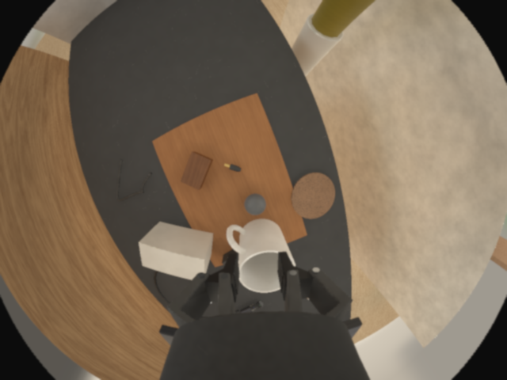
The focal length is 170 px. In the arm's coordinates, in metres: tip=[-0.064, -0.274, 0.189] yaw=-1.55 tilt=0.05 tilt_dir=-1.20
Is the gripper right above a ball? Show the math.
Ball: pixel (255, 204)
Where the gripper would land: (250, 197)
Offset right in the picture ≈ 0.008 m
Offset up in the picture ≈ -0.010 m
Picture right, in the arm's axes = (cos(yaw), sin(yaw)) = (cos(-1.55), sin(-1.55)) = (0.021, -1.000)
Picture up, in the arm's axes = (-sin(yaw), cos(yaw)) = (1.000, 0.021)
Move = offset right · picture right + offset up · picture up = 0.008 · (0.021, -1.000) + (-0.010) · (1.000, 0.021) = (-0.010, -0.008) m
Target = tip + move = (-0.064, -0.274) + (-0.010, -0.008) = (-0.074, -0.282) m
Length of the move = √((-0.010)² + (-0.008)²) = 0.013 m
Lined up (within 0.02 m)? 0.013 < 0.02, so yes
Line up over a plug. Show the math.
Plug: pixel (233, 167)
Where the gripper would land: (250, 197)
Offset right in the picture ≈ -0.028 m
Offset up in the picture ≈ 0.053 m
Picture right, in the arm's axes = (cos(yaw), sin(yaw)) = (cos(-1.55), sin(-1.55)) = (0.021, -1.000)
Picture up, in the arm's axes = (-sin(yaw), cos(yaw)) = (1.000, 0.021)
Move = offset right · picture right + offset up · picture up = -0.028 · (0.021, -1.000) + 0.053 · (1.000, 0.021) = (0.052, 0.029) m
Target = tip + move = (-0.064, -0.274) + (0.052, 0.029) = (-0.012, -0.245) m
Length of the move = √(0.052² + 0.029²) = 0.060 m
Lined up before the move (within 0.02 m)? 0.060 ≥ 0.02, so no
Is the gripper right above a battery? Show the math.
Battery: pixel (253, 307)
Where the gripper would land: (250, 197)
Offset right in the picture ≈ -0.009 m
Offset up in the picture ≈ -0.324 m
Picture right, in the arm's axes = (cos(yaw), sin(yaw)) = (cos(-1.55), sin(-1.55)) = (0.021, -1.000)
Picture up, in the arm's axes = (-sin(yaw), cos(yaw)) = (1.000, 0.021)
Move = offset right · picture right + offset up · picture up = -0.009 · (0.021, -1.000) + (-0.324) · (1.000, 0.021) = (-0.324, 0.002) m
Target = tip + move = (-0.064, -0.274) + (-0.324, 0.002) = (-0.388, -0.272) m
Length of the move = √((-0.324)² + 0.002²) = 0.324 m
Lined up (within 0.02 m)? 0.324 ≥ 0.02, so no
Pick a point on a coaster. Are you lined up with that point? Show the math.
Coaster: pixel (313, 195)
Where the gripper would land: (250, 197)
Offset right in the picture ≈ 0.128 m
Offset up in the picture ≈ -0.012 m
Picture right, in the arm's axes = (cos(yaw), sin(yaw)) = (cos(-1.55), sin(-1.55)) = (0.021, -1.000)
Picture up, in the arm's axes = (-sin(yaw), cos(yaw)) = (1.000, 0.021)
Move = offset right · picture right + offset up · picture up = 0.128 · (0.021, -1.000) + (-0.012) · (1.000, 0.021) = (-0.009, -0.128) m
Target = tip + move = (-0.064, -0.274) + (-0.009, -0.128) = (-0.073, -0.402) m
Length of the move = √((-0.009)² + (-0.128)²) = 0.128 m
Lined up (within 0.02 m)? 0.128 ≥ 0.02, so no
